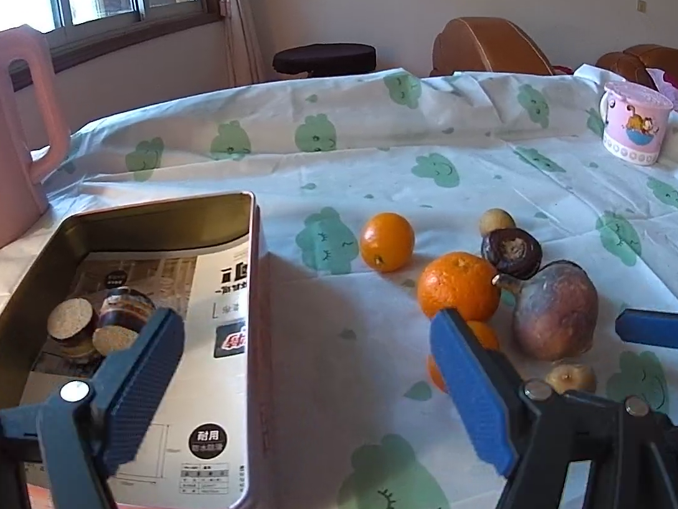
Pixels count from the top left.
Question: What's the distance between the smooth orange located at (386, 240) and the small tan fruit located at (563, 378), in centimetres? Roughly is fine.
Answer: 13 cm

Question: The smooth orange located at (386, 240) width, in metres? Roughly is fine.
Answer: 0.03 m

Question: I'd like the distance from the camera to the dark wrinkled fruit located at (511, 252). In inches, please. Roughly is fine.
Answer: 8 in

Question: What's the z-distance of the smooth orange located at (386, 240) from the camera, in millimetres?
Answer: 227 mm

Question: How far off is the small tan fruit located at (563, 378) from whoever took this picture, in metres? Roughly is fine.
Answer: 0.13 m

